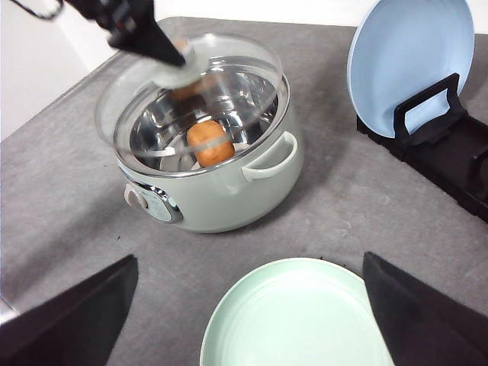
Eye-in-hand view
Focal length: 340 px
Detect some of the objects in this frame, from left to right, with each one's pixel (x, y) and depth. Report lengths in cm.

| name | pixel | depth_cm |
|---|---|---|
| orange round food | [206, 131] | 47.2 |
| light green plate | [293, 312] | 37.9 |
| light blue plate | [400, 49] | 46.5 |
| black dish rack | [451, 149] | 46.8 |

